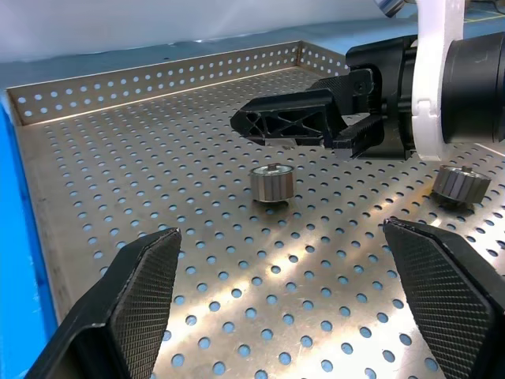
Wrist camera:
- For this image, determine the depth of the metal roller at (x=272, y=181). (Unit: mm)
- approximately 257 mm
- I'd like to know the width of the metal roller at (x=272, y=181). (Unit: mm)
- approximately 37 mm
